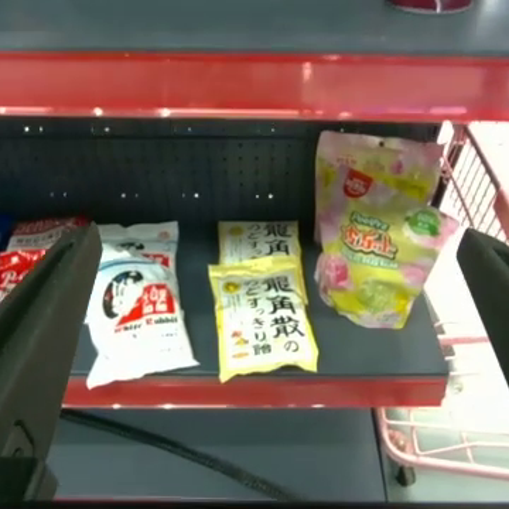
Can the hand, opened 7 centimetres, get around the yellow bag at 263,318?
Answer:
no
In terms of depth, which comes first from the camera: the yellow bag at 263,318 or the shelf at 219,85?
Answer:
the shelf
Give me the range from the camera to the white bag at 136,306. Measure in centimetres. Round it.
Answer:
61 centimetres
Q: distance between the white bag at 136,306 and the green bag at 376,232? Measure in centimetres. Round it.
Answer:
32 centimetres
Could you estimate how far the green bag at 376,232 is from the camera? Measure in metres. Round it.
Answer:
0.56 metres
